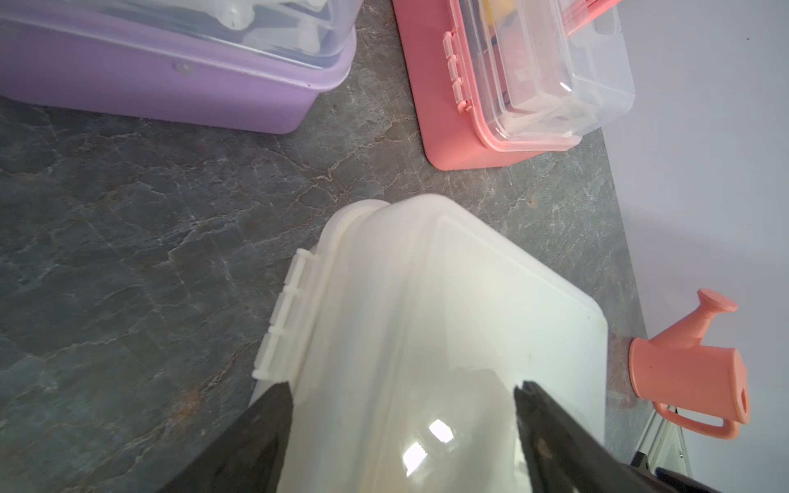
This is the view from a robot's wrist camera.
Operator: left or right to line up w/ the white lid located at <300, 31>?
Robot: left
Operator: Along the tool's pointing axis, how far past the tip is the white lid located at <300, 31>?
Robot: 81 millimeters
Operator: How far do you have to raise or lower the gripper, in its own frame, to point straight at the white lid located at <300, 31>?
Robot: 110 millimeters up
